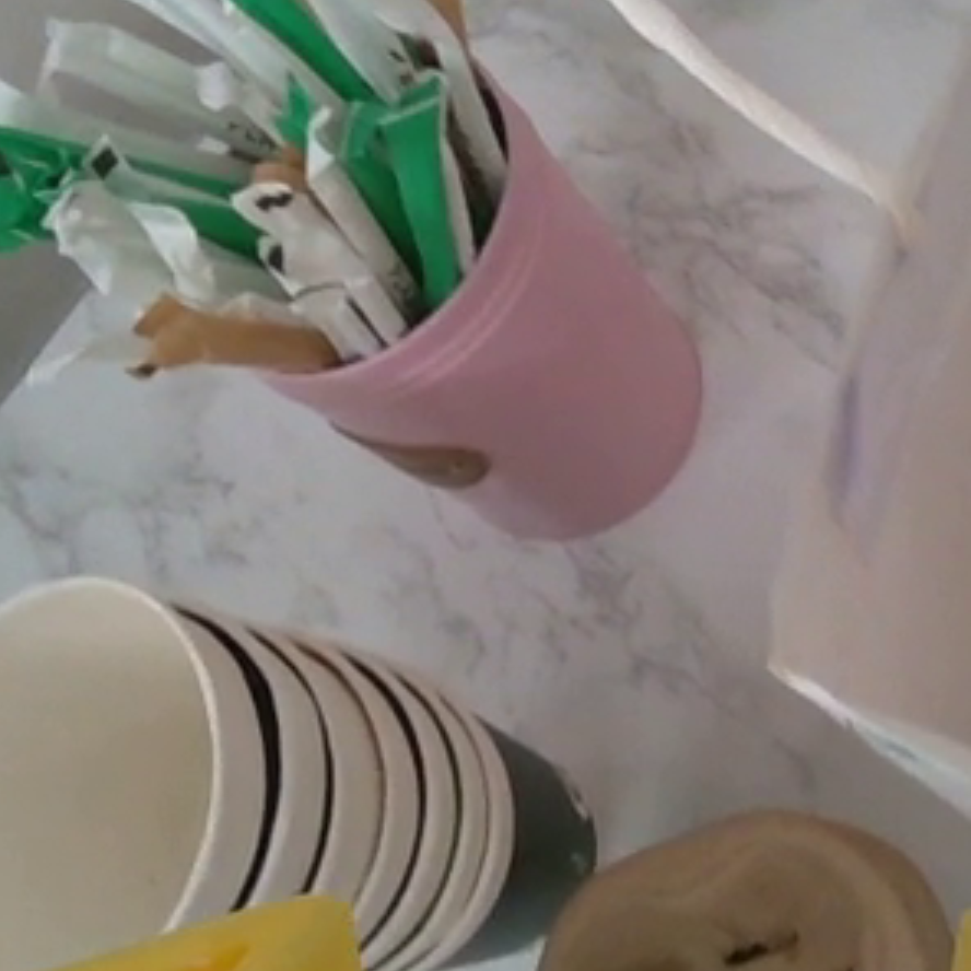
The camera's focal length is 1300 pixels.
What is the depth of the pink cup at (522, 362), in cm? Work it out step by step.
Real span: about 9.5 cm
Opposite edges: (429, 480), (619, 241)
Span in the image = sqrt((619 - 429)^2 + (480 - 241)^2) = 305 px
Distance from the camera = focal length * real span / span in the image = 1300 * 9.5 / 305 = 40.5 cm
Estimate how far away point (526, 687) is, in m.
0.461
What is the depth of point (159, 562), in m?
0.537
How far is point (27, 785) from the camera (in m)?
0.271
